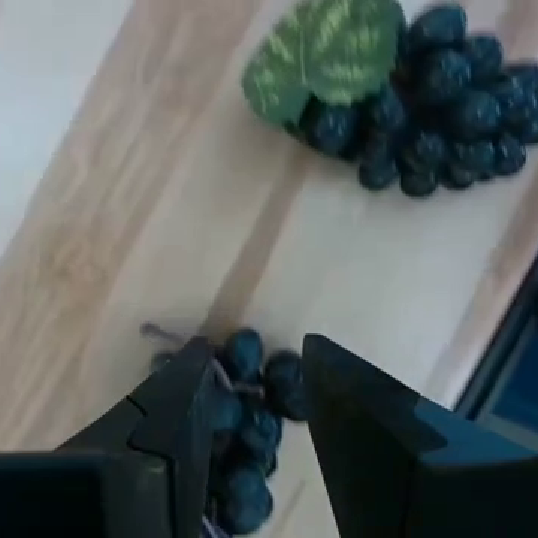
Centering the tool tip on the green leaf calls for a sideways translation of 2.8 cm to the right.
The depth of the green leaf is 16.5 cm.
